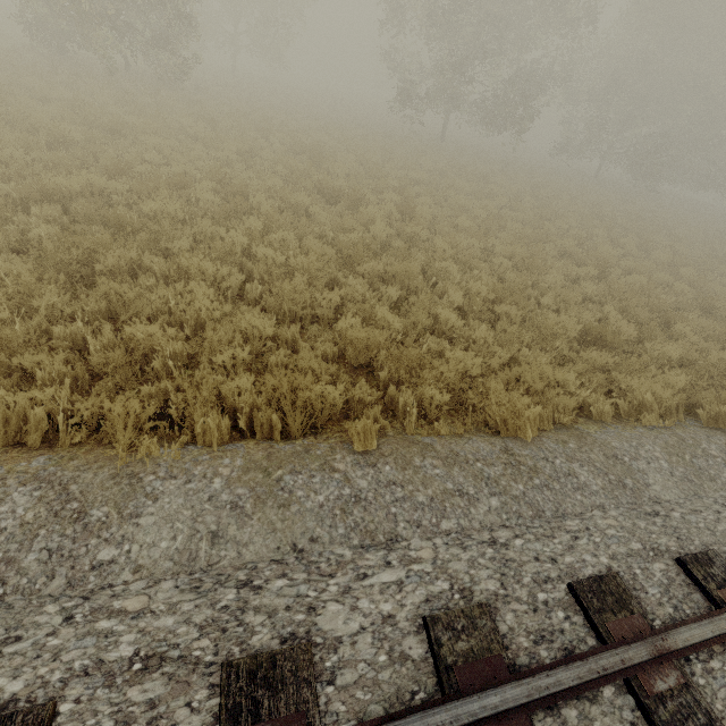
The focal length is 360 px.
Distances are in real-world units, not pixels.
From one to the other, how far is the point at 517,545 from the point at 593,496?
1316 millimetres

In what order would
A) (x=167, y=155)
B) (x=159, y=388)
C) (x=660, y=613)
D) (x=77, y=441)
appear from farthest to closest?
1. (x=167, y=155)
2. (x=159, y=388)
3. (x=77, y=441)
4. (x=660, y=613)

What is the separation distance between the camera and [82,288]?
16.1ft

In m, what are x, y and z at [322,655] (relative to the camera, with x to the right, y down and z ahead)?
(-0.23, 1.70, 2.12)

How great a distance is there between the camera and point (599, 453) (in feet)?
14.0

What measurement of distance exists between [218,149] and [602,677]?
1432cm

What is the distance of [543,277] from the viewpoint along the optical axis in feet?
30.2

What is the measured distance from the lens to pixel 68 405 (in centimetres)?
344

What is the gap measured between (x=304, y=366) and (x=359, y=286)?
3.00 m

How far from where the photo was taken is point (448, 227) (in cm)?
1078

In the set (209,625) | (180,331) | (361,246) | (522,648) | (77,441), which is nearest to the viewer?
(209,625)

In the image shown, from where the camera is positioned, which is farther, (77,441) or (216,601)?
(77,441)

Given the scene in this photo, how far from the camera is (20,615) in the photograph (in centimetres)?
203

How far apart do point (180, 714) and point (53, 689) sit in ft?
2.06

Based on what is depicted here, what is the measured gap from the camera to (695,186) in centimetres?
3456

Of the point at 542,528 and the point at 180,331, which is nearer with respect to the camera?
the point at 542,528

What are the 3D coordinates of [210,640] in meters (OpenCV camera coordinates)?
(-0.86, 1.57, 2.05)

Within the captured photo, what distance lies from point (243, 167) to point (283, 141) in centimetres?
524

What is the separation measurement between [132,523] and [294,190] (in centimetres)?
995

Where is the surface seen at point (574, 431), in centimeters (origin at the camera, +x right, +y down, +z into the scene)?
(280, 91, 480)

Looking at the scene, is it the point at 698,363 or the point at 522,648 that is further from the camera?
the point at 698,363

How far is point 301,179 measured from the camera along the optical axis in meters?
10.8

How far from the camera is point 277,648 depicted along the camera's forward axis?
2.10 m
